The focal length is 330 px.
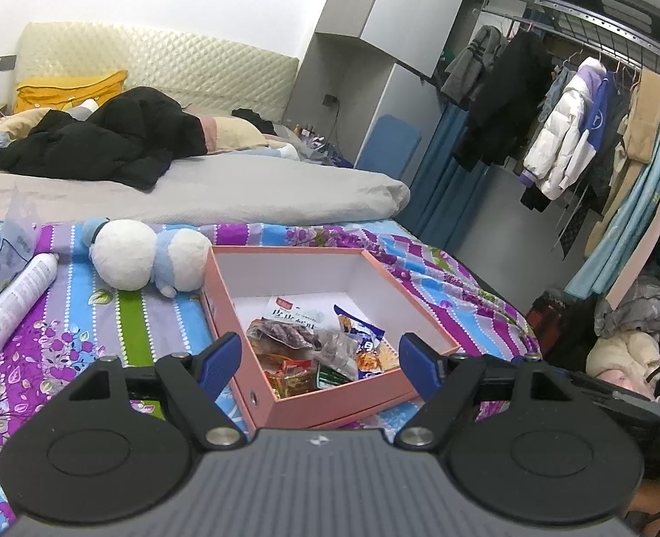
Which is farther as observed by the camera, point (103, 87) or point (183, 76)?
point (183, 76)

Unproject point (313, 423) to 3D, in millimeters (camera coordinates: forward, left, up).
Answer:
(396, 20, -201)

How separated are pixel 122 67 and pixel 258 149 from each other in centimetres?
104.4

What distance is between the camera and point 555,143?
110.4cm

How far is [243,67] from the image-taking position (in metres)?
1.739

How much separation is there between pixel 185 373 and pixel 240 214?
2.442ft

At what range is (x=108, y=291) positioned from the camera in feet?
1.605

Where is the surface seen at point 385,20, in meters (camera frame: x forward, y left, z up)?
(1.571, -0.349, 1.500)

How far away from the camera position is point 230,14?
59.82 inches

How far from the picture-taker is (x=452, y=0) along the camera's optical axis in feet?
5.445

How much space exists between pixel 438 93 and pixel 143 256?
2.501 metres

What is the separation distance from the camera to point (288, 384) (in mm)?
457

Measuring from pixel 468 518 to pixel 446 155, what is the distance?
2.814m

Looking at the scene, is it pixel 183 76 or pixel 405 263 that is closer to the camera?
pixel 405 263

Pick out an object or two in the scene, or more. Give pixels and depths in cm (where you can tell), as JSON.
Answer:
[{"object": "white printed pouch", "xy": [298, 313], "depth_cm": 64.4}, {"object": "crinkly snack packets", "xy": [317, 346], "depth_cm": 50.8}, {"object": "purple-and-blue floral striped bedsheet", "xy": [80, 320], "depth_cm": 41.8}, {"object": "white spray can", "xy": [18, 300]}, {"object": "white-and-blue plush toy", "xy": [146, 263], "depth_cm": 49.9}, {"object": "open pink cardboard box", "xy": [335, 399], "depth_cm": 37.8}]

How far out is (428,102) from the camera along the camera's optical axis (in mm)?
2244

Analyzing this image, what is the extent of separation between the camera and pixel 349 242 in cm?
90.4

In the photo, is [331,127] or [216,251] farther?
[331,127]
